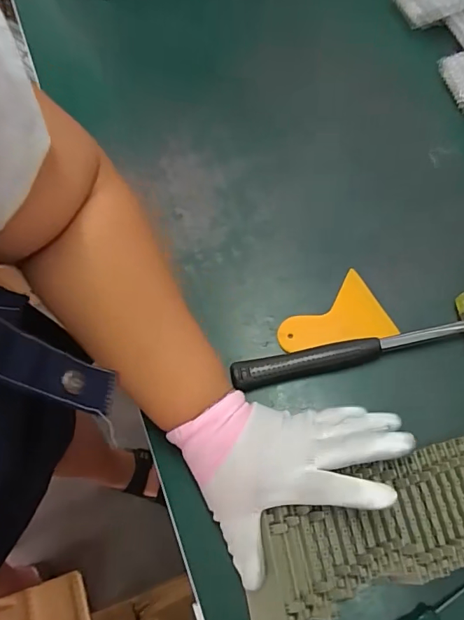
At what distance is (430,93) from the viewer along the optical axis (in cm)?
52.8

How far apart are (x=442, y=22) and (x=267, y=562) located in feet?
1.949

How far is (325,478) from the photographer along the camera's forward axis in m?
0.288

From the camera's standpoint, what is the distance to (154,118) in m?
0.675

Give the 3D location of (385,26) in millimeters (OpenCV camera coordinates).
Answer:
(197, -337, 573)

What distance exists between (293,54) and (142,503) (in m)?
0.914

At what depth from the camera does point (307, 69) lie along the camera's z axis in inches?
23.93

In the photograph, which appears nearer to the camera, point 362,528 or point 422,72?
point 362,528

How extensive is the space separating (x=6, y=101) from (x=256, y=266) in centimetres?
25.6

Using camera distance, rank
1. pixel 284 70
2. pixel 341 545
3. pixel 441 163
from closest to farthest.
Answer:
pixel 341 545 → pixel 441 163 → pixel 284 70

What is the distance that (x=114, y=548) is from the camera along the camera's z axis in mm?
977

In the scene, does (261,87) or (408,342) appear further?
(261,87)

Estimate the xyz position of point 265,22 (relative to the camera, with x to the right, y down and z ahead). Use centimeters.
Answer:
(5.5, -35.7, 62.7)

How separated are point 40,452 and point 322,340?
462 mm

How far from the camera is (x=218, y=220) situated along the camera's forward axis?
470 mm

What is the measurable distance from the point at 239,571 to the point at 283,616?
0.043 m

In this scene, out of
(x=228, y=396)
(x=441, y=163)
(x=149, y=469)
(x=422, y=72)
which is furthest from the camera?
(x=149, y=469)

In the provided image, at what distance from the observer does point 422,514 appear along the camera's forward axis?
0.290 metres

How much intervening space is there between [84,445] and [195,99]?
652 millimetres

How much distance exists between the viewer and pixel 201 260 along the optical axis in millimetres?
456

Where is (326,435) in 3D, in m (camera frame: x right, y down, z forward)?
(0.074, 0.097, 0.321)

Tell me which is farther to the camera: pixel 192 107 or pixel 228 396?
pixel 192 107

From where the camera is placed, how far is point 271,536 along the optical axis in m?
0.308
